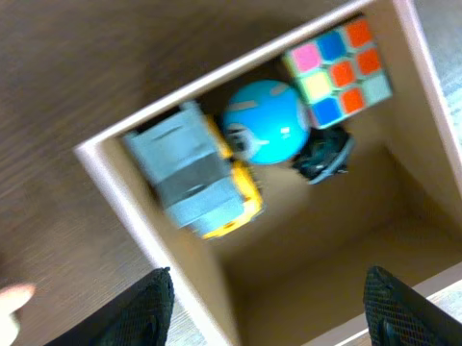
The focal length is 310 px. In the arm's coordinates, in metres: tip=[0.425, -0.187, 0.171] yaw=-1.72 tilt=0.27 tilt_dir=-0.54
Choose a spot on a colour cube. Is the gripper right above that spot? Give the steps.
Colour cube: at (334, 66)
Spot straight below the gripper: (249, 179)
Offset right in the picture ~ 0.055 m
Offset up in the picture ~ 0.080 m
Picture right, in the arm's axes = (cos(yaw), sin(yaw)) = (cos(-1.72), sin(-1.72)) = (-0.149, -0.989)
Picture up, in the arm's axes = (-sin(yaw), cos(yaw)) = (0.989, -0.149)
Move = offset right * picture right + offset up * picture up = 0.055 * (-0.149, -0.989) + 0.080 * (0.989, -0.149) = (0.071, -0.066) m
New position = tip + move = (0.425, -0.187) + (0.071, -0.066) = (0.496, -0.253) m
Length of the move = sqrt(0.071**2 + (-0.066)**2) = 0.097 m
Lined up (within 0.02 m)? 0.097 >= 0.02, so no
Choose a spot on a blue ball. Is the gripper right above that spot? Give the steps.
Blue ball: at (266, 128)
Spot straight below the gripper: (249, 179)
Offset right in the picture ~ 0.009 m
Offset up in the picture ~ 0.040 m
Picture right, in the arm's axes = (cos(yaw), sin(yaw)) = (cos(-1.72), sin(-1.72)) = (-0.149, -0.989)
Picture up, in the arm's axes = (-sin(yaw), cos(yaw)) = (0.989, -0.149)
Move = offset right * picture right + offset up * picture up = 0.009 * (-0.149, -0.989) + 0.040 * (0.989, -0.149) = (0.038, -0.015) m
New position = tip + move = (0.425, -0.187) + (0.038, -0.015) = (0.463, -0.202) m
Length of the move = sqrt(0.038**2 + (-0.015)**2) = 0.041 m
Lined up (within 0.02 m)? 0.041 >= 0.02, so no
